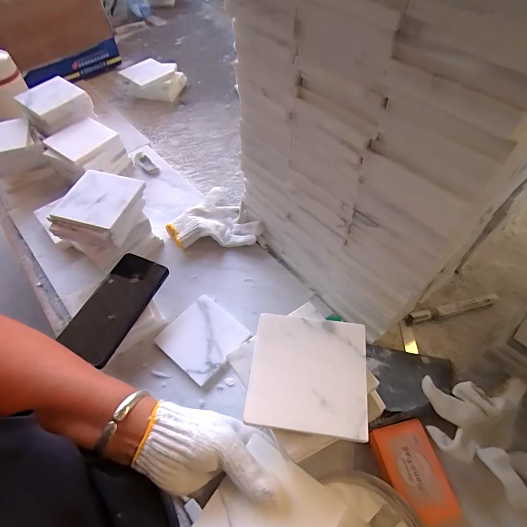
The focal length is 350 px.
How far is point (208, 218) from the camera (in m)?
0.592
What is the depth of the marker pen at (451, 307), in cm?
53.1
